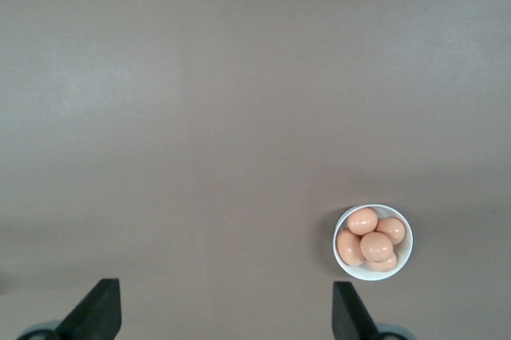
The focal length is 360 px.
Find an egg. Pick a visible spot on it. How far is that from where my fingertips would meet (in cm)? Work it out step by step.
Where the fingertips would meet: at (229, 289), depth ~ 16.4 cm
Egg: at (347, 242), depth ~ 54.0 cm
Forward = object depth - fingertip depth = 54.0 - 16.4 = 37.6 cm
Right of the fingertips ~ 15.2 cm
Down from the fingertips ~ 6.7 cm
Straight-line distance = sqrt(forward**2 + right**2 + down**2) = sqrt(37.6**2 + 15.2**2 + 6.7**2) = 41.1 cm
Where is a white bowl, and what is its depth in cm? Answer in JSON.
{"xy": [361, 272], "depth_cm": 54.1}
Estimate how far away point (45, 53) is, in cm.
55.8
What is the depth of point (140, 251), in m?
0.594
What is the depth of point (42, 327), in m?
0.615
